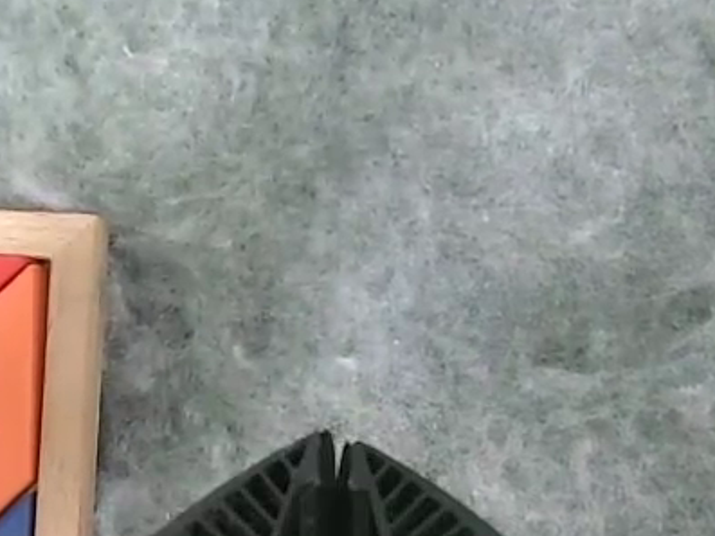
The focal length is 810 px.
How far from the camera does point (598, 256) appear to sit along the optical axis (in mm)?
194

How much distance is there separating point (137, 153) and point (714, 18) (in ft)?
0.472

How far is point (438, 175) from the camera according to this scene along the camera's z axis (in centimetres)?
19.8

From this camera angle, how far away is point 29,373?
0.185 meters

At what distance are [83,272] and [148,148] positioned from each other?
34 mm

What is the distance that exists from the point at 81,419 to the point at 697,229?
0.496 feet

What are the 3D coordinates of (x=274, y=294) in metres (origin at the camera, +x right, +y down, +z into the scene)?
(-0.020, 0.006, 0.196)

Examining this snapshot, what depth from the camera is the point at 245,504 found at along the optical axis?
106mm

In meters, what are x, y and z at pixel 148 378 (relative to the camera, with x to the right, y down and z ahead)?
(-0.049, 0.026, 0.193)

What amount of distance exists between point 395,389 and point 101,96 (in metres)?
0.100

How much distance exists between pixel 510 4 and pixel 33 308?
0.134 metres

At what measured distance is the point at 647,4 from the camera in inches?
7.98

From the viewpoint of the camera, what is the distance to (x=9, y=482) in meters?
0.182

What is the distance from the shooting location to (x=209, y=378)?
0.193m

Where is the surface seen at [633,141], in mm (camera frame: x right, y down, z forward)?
(67, -31, 198)

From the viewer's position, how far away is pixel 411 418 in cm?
19.2

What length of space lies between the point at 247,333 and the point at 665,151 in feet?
0.362

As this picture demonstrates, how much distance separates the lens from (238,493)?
106 mm
